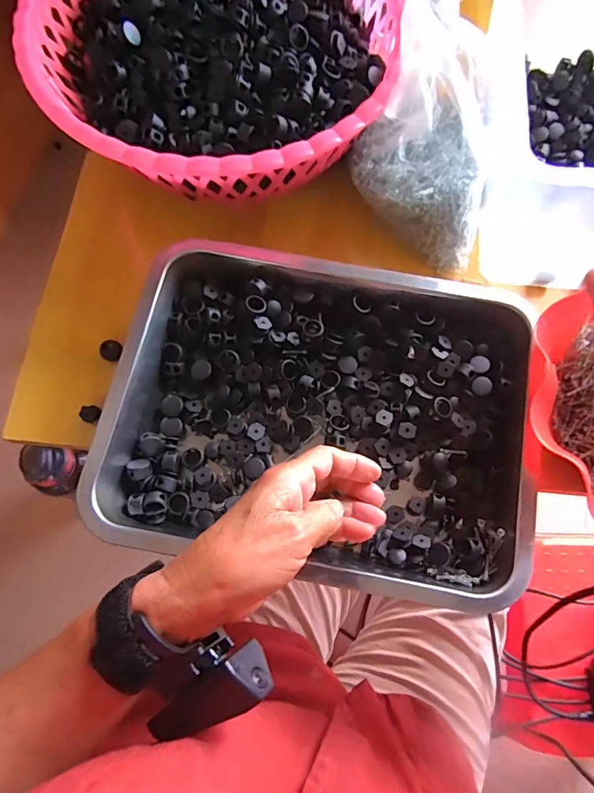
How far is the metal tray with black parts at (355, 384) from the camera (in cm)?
35.7
